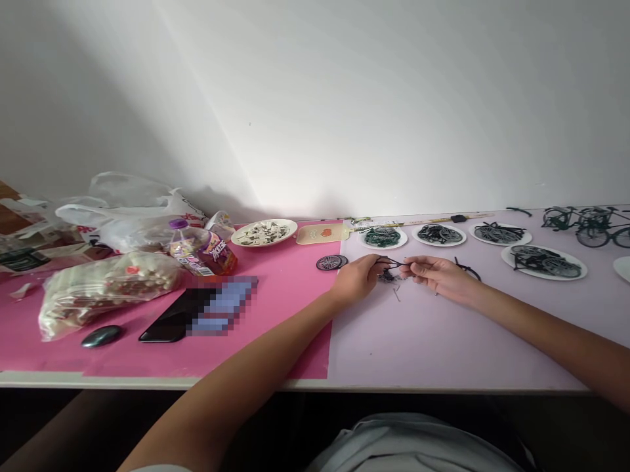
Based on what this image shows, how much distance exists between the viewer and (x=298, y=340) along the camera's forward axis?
1.003 feet

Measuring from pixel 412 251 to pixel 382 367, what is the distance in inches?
13.77

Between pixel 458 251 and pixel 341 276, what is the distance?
0.338 meters

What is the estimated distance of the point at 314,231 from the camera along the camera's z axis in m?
0.715

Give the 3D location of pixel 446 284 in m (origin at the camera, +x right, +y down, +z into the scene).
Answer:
(0.226, 0.112, 0.323)

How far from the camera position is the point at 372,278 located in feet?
1.228

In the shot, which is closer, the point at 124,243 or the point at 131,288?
the point at 131,288

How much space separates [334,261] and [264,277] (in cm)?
17.9

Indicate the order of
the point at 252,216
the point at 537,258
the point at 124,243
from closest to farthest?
the point at 537,258 → the point at 124,243 → the point at 252,216

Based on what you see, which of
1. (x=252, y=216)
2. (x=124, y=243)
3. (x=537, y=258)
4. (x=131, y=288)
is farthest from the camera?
(x=252, y=216)

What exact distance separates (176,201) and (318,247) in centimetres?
50.5

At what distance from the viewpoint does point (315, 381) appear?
29.3 cm

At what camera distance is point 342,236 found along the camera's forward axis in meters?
0.654

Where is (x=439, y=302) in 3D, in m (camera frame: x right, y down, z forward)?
(0.238, 0.171, 0.360)

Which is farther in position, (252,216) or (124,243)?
(252,216)

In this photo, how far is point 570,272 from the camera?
0.350 metres

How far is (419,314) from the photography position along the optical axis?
13.64 inches

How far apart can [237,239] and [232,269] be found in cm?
15.4

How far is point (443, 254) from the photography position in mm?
482

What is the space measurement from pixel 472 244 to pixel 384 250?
0.782 ft

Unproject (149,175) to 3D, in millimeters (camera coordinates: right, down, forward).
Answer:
(-556, -276, 816)

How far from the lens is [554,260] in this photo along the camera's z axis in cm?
38.0
